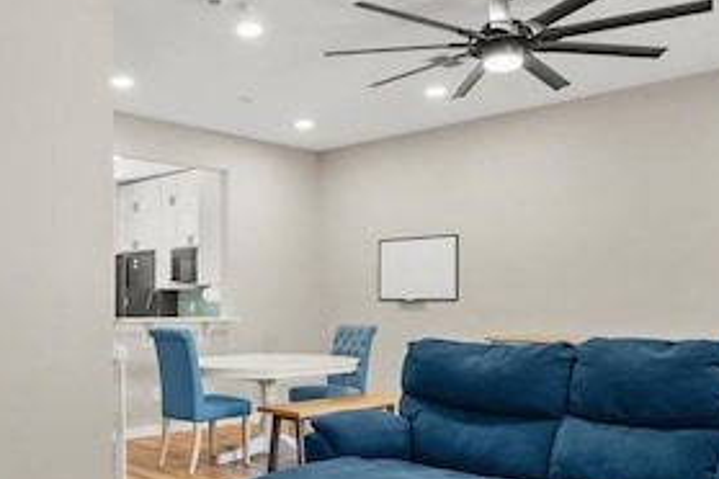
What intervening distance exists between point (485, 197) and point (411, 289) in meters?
1.09

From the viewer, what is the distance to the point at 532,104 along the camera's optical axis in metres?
6.40

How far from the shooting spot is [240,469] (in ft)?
15.5

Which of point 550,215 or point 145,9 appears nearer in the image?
point 145,9

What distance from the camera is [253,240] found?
7.05 m

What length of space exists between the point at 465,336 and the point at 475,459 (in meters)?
3.76

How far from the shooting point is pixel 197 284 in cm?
696

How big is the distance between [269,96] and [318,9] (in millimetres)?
1651

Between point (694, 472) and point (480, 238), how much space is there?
425 centimetres

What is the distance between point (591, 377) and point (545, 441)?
0.31 meters

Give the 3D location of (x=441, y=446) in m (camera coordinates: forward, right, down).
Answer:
(3.14, 0.34, 0.89)

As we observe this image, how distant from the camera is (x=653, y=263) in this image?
583cm

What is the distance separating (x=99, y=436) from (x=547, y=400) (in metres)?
1.93

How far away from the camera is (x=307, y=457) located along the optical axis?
315 centimetres

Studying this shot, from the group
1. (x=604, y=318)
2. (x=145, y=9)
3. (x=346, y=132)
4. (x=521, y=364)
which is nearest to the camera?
(x=521, y=364)

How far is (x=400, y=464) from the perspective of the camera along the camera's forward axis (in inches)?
117

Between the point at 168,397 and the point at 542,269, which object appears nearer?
the point at 168,397

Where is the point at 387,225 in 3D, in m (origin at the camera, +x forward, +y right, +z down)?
(7.31, 0.23, -0.10)

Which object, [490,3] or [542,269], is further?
[542,269]

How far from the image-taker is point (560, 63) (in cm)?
545

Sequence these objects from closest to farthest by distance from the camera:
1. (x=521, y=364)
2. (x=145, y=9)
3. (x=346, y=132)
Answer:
(x=521, y=364), (x=145, y=9), (x=346, y=132)

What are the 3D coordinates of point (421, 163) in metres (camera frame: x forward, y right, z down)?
(7.17, 0.53, -0.67)

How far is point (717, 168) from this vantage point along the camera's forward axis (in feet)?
18.4
